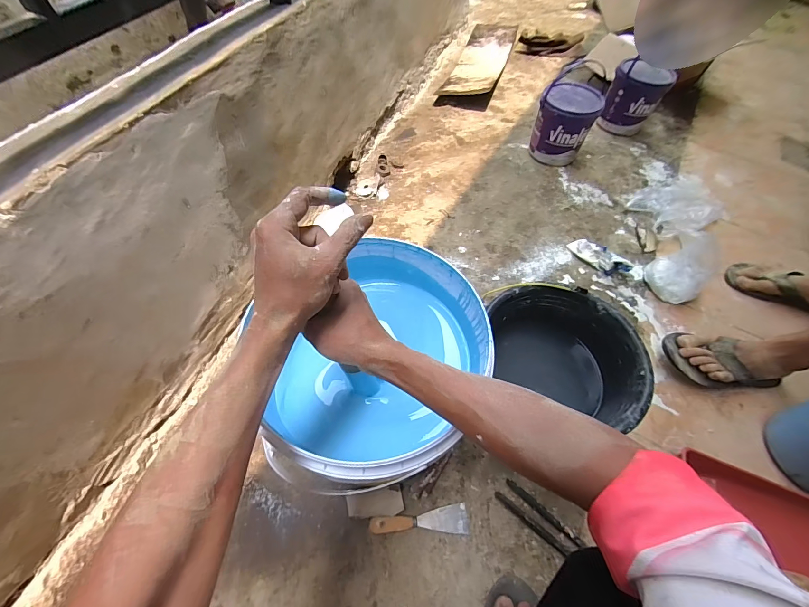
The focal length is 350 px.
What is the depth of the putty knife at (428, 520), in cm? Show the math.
Edge pixels: (370, 520), (469, 520)
Real size across the view ≈ 17.6 cm
Size in the image = 469 - 370 = 99 px
Distance from the camera = focal length × real size / size in the image = 350 × 17.6 / 99 = 62.2 cm
